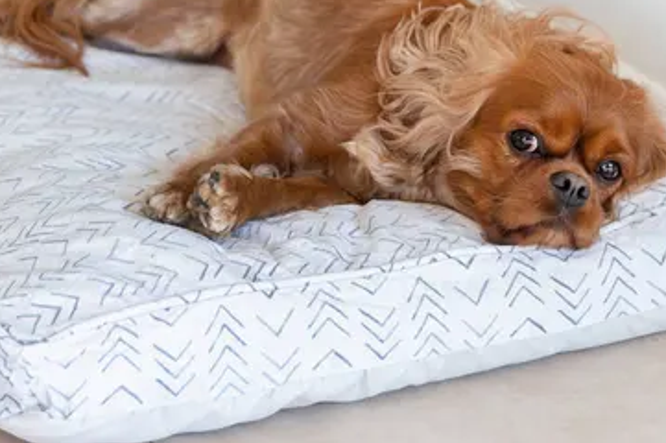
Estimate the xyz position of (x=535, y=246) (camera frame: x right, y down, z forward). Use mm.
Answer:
(307, 37, 2421)

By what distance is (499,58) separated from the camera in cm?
248

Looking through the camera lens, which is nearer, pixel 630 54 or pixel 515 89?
pixel 515 89

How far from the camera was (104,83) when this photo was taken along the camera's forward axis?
3.09 meters

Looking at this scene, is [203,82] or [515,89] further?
[203,82]

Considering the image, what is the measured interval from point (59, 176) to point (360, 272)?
1.89ft

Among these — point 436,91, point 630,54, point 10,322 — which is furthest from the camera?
point 630,54

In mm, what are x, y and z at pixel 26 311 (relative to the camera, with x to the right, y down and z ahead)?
(-408, 119, 2130)

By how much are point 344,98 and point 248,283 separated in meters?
0.52

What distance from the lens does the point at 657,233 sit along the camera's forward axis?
2523 mm

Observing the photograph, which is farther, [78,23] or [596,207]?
[78,23]

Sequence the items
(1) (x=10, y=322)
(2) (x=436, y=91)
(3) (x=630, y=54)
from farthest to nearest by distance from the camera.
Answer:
1. (3) (x=630, y=54)
2. (2) (x=436, y=91)
3. (1) (x=10, y=322)

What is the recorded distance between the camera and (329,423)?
225 centimetres

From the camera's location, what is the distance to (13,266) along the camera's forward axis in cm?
226

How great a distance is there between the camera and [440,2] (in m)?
2.85

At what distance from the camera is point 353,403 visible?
2.30m

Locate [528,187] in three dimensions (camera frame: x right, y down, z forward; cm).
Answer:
(29, -5, 237)

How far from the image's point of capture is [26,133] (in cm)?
279

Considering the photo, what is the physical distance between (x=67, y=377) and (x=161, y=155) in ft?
2.55

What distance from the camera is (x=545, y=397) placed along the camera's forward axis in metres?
2.37

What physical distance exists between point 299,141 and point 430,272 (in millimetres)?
436

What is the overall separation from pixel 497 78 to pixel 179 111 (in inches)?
30.6

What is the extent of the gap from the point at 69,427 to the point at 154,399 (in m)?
0.12
